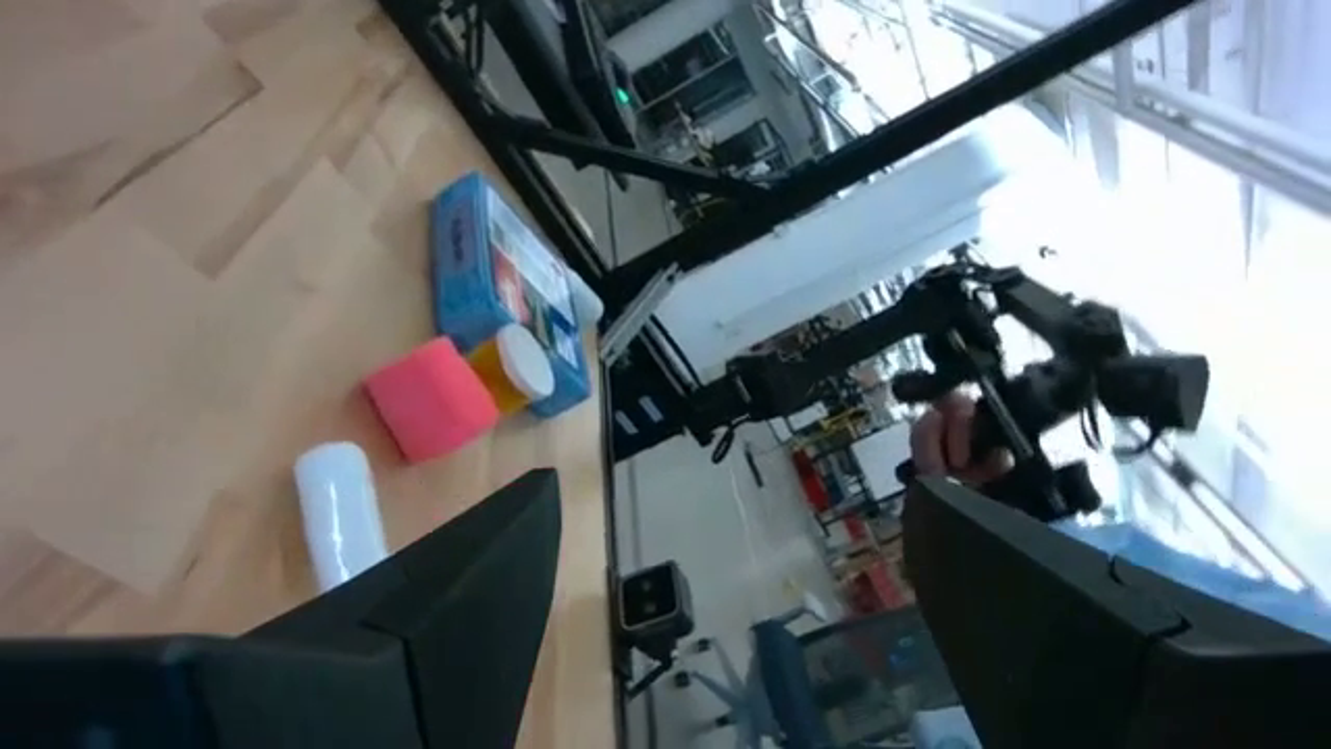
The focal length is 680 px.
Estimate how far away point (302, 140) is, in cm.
39.0
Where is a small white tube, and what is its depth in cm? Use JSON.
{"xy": [335, 479], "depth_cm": 28.8}
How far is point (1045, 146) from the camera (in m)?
3.936
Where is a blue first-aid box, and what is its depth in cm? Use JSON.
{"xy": [502, 277], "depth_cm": 47.8}
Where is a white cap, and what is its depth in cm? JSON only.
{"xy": [525, 356], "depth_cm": 41.2}
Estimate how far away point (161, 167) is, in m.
0.289
